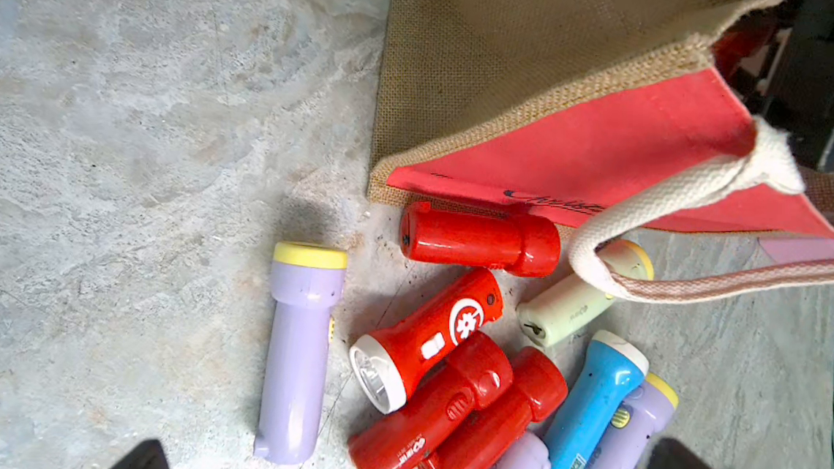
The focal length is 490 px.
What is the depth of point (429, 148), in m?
0.29
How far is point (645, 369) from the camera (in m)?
0.40
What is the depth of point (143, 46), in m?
0.30
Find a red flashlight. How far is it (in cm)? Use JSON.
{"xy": [471, 380], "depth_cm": 33.7}
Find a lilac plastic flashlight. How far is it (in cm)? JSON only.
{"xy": [306, 279], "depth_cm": 28.8}
